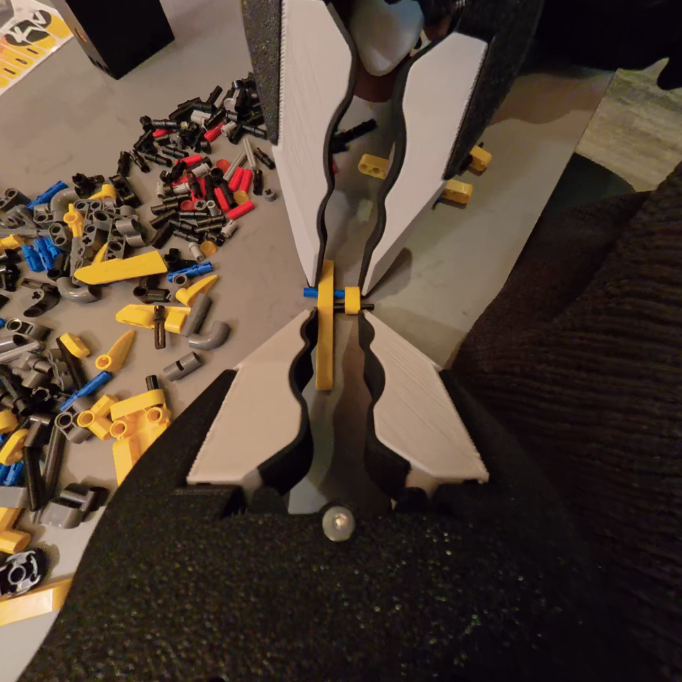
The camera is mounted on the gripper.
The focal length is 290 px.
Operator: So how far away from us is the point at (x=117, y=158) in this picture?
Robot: From the lens, the point at (x=117, y=158) is about 18.2 cm away.
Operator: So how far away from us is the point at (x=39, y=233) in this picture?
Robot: From the lens, the point at (x=39, y=233) is about 16.0 cm away.
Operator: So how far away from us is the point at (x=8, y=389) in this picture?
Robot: From the lens, the point at (x=8, y=389) is about 13.2 cm away.
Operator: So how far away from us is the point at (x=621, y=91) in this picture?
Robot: From the lens, the point at (x=621, y=91) is about 121.8 cm away.
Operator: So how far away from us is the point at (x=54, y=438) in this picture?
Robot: From the lens, the point at (x=54, y=438) is about 13.1 cm away.
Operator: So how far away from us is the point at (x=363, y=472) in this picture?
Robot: From the lens, the point at (x=363, y=472) is about 13.5 cm away.
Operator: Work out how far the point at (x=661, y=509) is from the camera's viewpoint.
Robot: Seen from the camera, the point at (x=661, y=509) lies at a depth of 7.5 cm.
